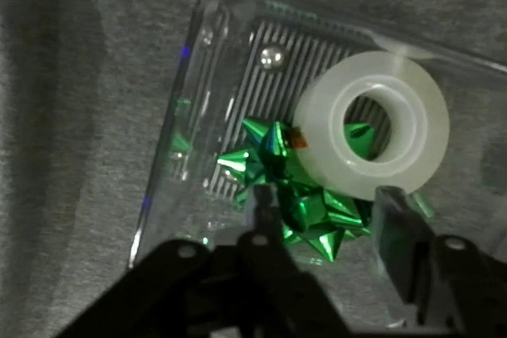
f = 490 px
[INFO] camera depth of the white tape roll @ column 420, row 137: 18.2 centimeters
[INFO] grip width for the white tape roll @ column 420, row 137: 5.8 centimeters
